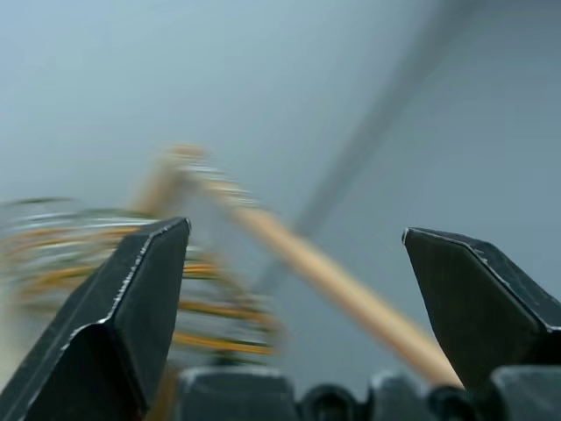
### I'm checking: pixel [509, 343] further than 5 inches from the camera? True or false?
false

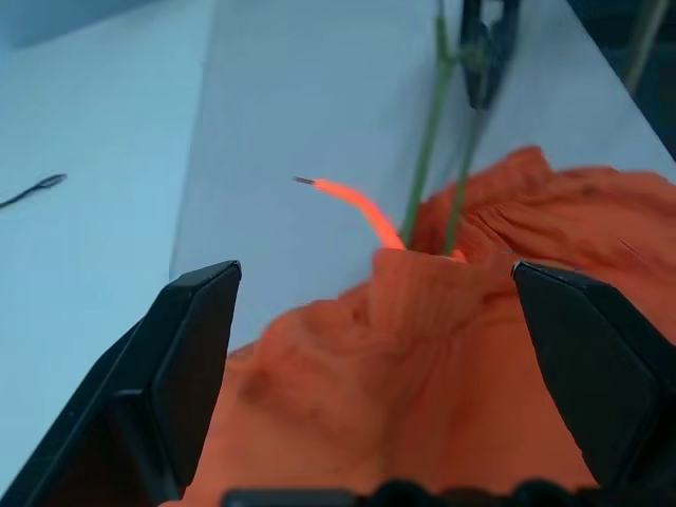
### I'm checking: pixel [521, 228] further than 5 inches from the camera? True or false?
true

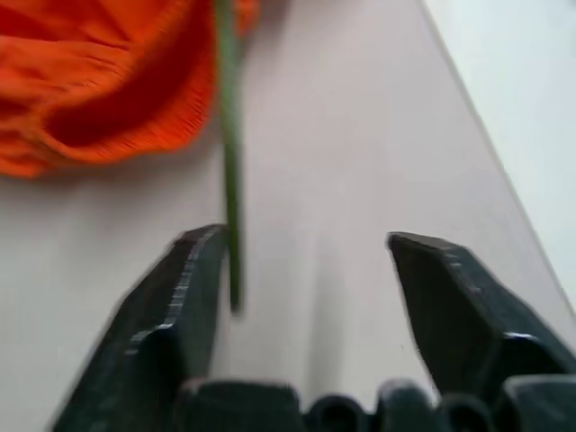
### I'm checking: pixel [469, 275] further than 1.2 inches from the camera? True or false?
true

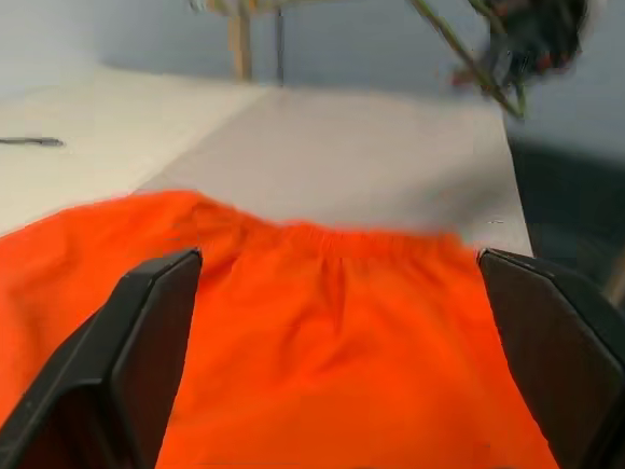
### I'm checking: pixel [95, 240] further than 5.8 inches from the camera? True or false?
true

